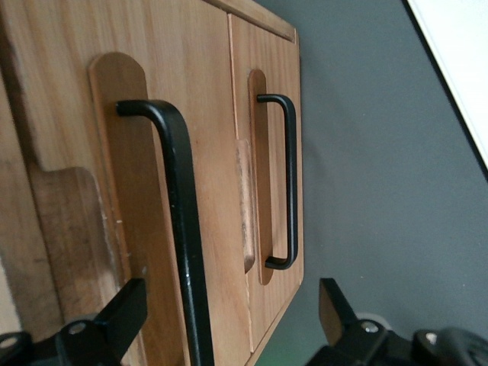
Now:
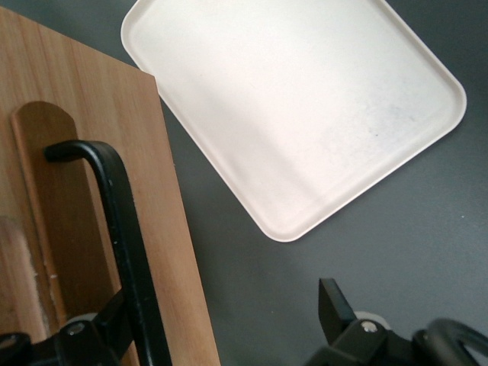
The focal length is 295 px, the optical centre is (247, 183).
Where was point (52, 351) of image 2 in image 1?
on the gripper
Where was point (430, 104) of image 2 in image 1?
out of view
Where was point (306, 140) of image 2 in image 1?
out of view
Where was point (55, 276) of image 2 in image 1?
moved
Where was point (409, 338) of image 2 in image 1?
on the gripper
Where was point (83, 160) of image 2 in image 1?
moved
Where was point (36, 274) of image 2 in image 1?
moved
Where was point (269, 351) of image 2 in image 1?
[439, 322]
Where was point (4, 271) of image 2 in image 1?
moved
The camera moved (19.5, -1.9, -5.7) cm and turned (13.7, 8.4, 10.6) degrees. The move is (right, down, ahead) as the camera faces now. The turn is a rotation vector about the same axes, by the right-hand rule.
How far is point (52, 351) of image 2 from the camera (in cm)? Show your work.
Same point in image 1: it moves with the camera, so can't triangulate
Depth: about 9.3 cm
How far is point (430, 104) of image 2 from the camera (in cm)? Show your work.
Same point in image 1: out of view, so can't triangulate
Depth: about 31.7 cm
